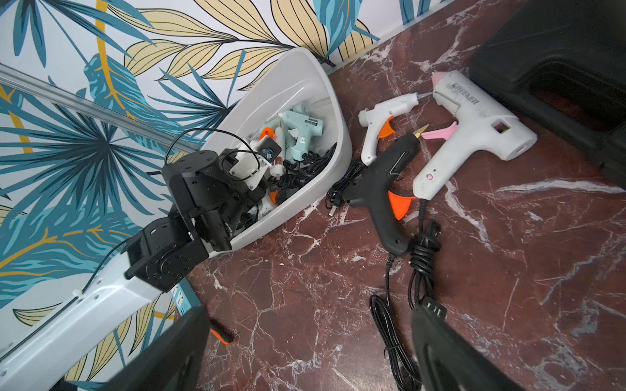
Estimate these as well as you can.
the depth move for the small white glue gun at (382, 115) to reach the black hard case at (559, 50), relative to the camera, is closer
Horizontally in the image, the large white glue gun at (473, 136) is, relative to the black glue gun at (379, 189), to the right.
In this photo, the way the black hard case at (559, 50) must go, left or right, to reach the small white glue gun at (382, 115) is left.
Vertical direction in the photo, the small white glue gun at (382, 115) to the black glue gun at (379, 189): down.
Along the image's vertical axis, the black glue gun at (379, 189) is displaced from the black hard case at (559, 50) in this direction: down.
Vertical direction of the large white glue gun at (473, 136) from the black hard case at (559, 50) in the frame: down
